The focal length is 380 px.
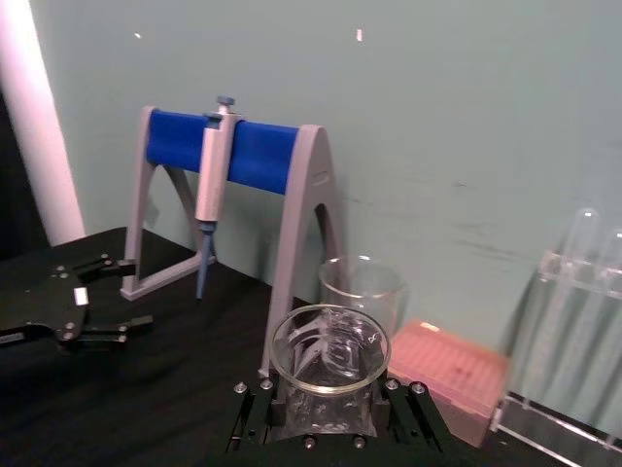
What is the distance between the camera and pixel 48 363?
445mm

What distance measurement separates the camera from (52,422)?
0.372 m

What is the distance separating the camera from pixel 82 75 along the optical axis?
79.3 cm

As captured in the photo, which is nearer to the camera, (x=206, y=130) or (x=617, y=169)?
(x=617, y=169)

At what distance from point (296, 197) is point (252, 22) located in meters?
0.265

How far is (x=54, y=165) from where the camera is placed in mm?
956

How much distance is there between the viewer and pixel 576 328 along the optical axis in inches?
14.23

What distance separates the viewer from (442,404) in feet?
1.204

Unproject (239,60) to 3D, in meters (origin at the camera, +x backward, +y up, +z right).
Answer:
(-0.519, 0.235, -0.094)

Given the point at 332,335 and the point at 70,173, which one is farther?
the point at 70,173

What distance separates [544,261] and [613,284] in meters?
0.049

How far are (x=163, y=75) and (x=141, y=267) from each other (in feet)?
1.081

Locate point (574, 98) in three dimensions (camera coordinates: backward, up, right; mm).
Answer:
(-312, 111, 219)

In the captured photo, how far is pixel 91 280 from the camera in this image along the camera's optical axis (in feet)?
1.269

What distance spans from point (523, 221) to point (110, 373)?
471mm

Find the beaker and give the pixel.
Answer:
(362,287)

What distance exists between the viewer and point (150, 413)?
15.19 inches

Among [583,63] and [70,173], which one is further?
[70,173]
